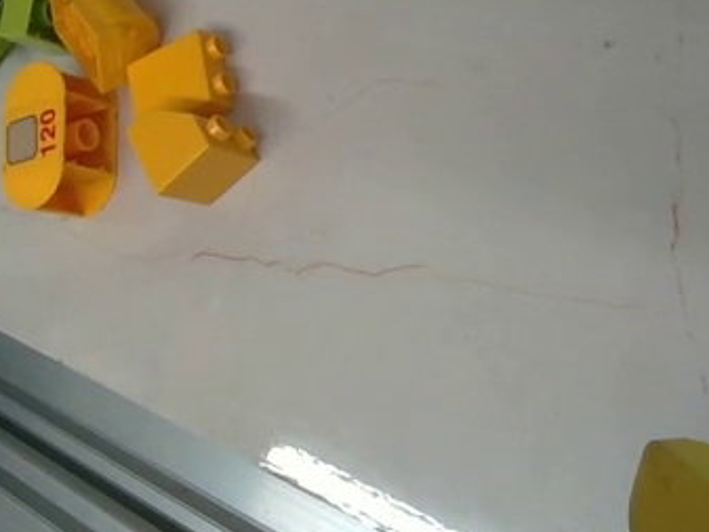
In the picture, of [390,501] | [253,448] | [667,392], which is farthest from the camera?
[253,448]

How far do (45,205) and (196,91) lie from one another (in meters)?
0.080

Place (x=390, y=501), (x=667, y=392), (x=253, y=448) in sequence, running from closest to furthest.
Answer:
1. (x=667, y=392)
2. (x=390, y=501)
3. (x=253, y=448)

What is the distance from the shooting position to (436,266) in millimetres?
274

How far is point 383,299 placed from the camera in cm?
28.2

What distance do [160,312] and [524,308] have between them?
0.146 metres

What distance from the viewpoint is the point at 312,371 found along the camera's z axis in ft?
0.963

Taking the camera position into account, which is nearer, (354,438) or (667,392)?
(667,392)

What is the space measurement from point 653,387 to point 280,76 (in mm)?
165

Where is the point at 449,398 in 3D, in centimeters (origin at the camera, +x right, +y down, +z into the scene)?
(2.9, 4.1, 27.0)

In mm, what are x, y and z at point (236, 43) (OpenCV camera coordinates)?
(-47, -88, 319)

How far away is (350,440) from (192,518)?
0.253 feet

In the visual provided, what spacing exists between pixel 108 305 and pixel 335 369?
0.111m

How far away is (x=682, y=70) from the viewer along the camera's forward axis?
0.241 metres

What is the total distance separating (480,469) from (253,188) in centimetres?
12.7

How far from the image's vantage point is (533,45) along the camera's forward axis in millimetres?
262

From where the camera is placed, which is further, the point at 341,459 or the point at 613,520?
the point at 341,459

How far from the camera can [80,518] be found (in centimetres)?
34.3

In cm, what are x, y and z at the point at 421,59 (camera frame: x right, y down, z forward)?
(2.3, -7.0, 28.0)

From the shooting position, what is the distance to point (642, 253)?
244 millimetres

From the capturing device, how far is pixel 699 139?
0.239m

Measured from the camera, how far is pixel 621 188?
0.814 ft
